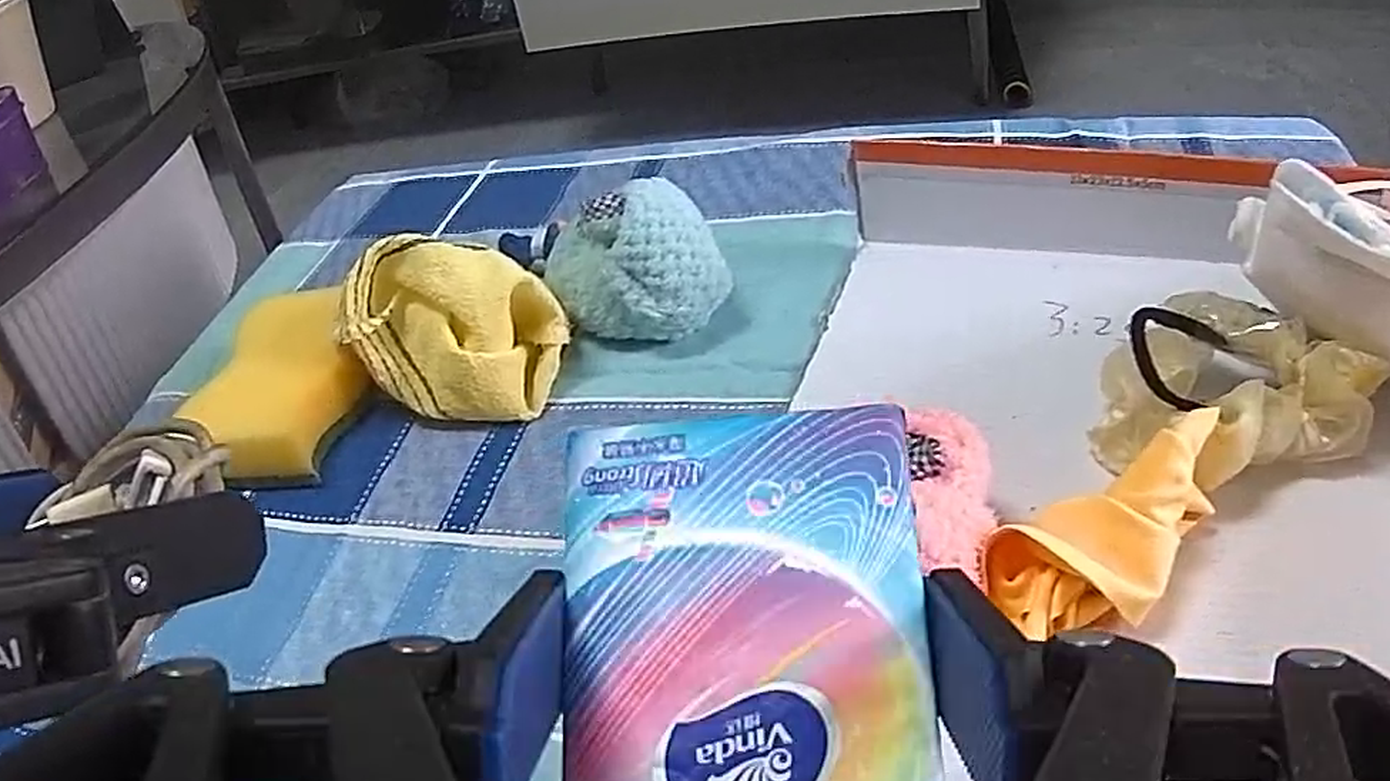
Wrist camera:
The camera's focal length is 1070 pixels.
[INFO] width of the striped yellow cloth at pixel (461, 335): 9 centimetres
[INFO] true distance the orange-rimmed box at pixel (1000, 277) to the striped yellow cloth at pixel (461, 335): 21 centimetres
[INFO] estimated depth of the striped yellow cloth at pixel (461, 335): 38 centimetres
